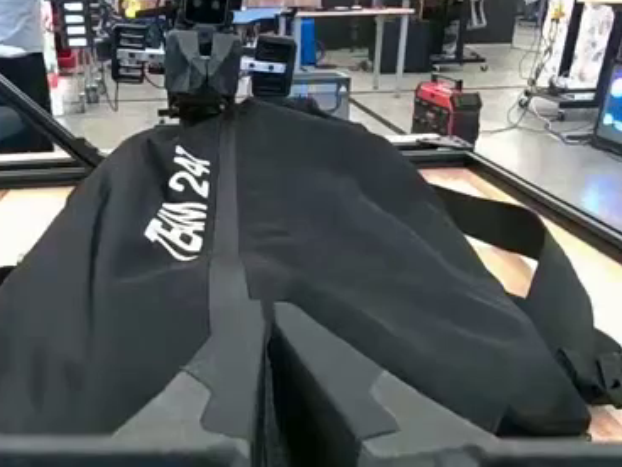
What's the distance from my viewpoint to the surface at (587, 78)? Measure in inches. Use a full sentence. Measured from the camera, the surface at (587, 78) is 175.7 inches away.
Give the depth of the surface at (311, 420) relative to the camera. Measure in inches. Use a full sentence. The camera is separated from the surface at (311, 420) by 3.0 inches.
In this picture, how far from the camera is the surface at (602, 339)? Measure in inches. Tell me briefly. The surface at (602, 339) sits 15.0 inches from the camera.
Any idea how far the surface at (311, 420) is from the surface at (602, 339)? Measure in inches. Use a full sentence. The surface at (602, 339) lies at a distance from the surface at (311, 420) of about 14.0 inches.
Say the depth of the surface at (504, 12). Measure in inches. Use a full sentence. From the viewpoint of this photo, the surface at (504, 12) is 209.5 inches away.
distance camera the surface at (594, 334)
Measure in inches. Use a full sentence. The picture puts the surface at (594, 334) at a depth of 15.0 inches.
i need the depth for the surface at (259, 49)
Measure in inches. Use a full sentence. The camera is separated from the surface at (259, 49) by 22.2 inches.
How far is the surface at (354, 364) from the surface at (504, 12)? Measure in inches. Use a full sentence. The direct distance between the surface at (354, 364) and the surface at (504, 12) works out to 231.3 inches.
